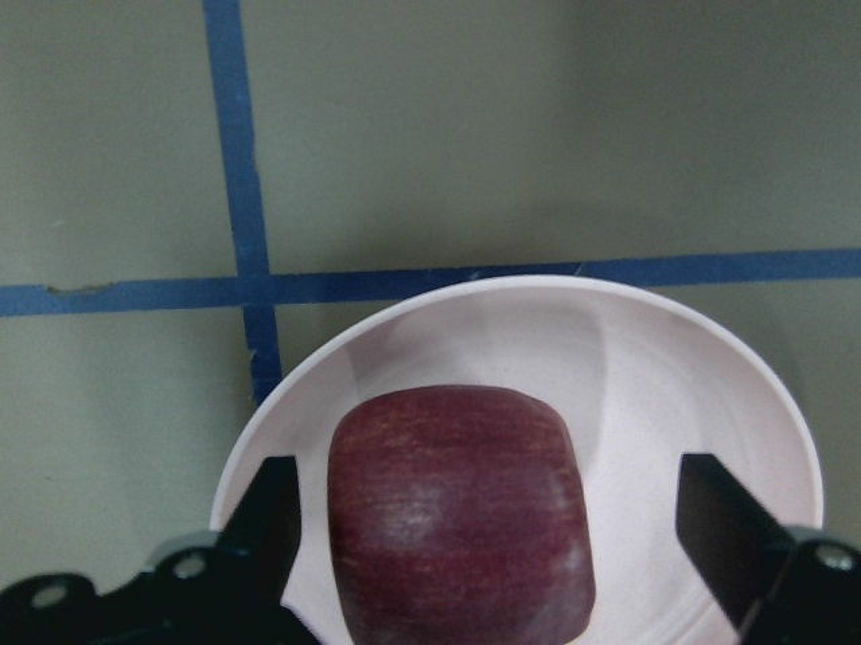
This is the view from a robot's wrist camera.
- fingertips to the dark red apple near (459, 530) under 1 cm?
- No
